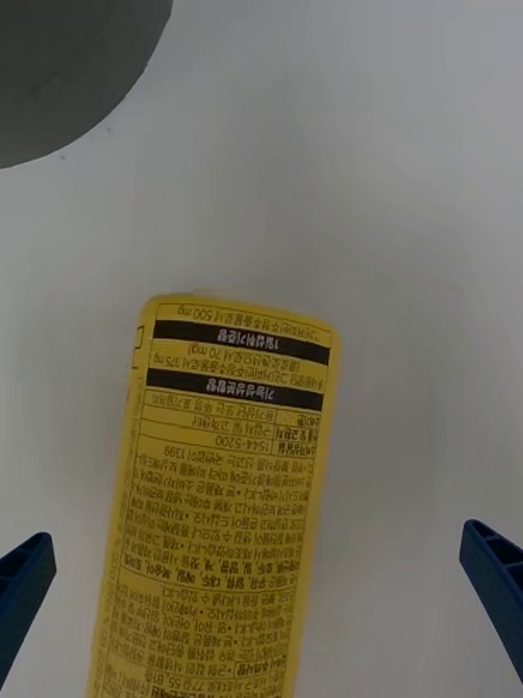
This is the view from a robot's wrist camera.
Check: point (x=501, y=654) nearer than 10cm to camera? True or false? false
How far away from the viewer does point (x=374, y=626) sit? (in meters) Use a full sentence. Point (x=374, y=626) appears at a camera distance of 0.191m.
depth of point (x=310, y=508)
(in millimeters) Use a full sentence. The depth of point (x=310, y=508) is 156mm.
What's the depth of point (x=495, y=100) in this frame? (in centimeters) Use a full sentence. Point (x=495, y=100) lies at roughly 20.8cm from the camera.
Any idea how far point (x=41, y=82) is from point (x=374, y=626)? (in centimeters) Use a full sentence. From point (x=41, y=82) to point (x=374, y=626) it is 21.9cm.
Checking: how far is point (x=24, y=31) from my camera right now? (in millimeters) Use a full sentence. The camera sees point (x=24, y=31) at a depth of 168mm.
